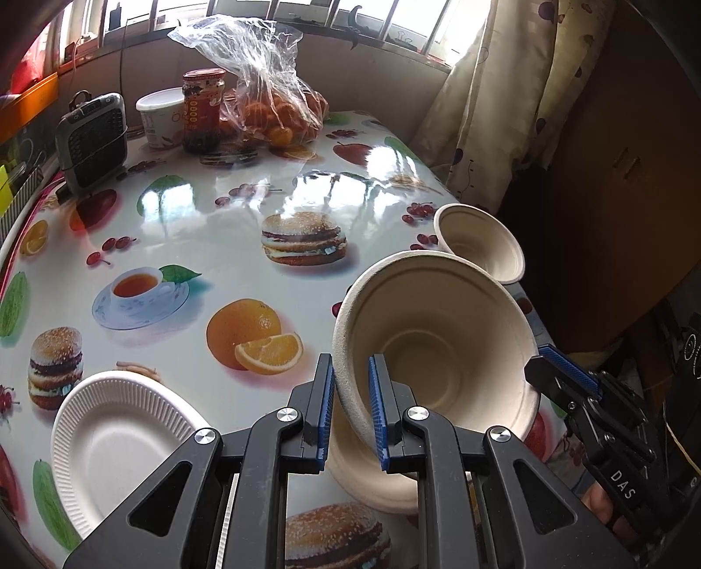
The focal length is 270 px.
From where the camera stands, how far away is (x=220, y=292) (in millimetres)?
224

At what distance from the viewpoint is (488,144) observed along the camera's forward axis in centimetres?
47.3

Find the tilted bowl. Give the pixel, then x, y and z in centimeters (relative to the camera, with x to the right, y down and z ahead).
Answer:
[433, 345], at (5.8, 3.5, 17.6)

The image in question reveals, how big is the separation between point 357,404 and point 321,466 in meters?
0.04

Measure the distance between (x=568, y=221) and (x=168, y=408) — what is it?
1.09 meters

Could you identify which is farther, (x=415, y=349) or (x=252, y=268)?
(x=252, y=268)

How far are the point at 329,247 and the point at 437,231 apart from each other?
0.12 m

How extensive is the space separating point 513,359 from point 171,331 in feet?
0.85

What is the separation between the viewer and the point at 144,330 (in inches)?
7.14

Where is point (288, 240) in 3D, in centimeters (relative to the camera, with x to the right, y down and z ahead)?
(-6.4, -5.7, 27.8)

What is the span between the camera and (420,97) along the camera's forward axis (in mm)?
604

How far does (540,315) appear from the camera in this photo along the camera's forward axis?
82.8 centimetres

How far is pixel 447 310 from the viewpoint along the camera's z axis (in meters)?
0.17

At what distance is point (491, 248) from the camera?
0.33 metres

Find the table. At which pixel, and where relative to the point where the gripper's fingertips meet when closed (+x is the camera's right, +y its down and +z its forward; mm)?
(228, 244), offset (-123, -85, 124)

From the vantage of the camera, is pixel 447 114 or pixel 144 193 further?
pixel 447 114

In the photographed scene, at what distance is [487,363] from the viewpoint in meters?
0.16

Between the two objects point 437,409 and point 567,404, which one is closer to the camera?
point 567,404

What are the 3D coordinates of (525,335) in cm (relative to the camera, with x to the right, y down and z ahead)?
(11.3, 2.6, 14.5)
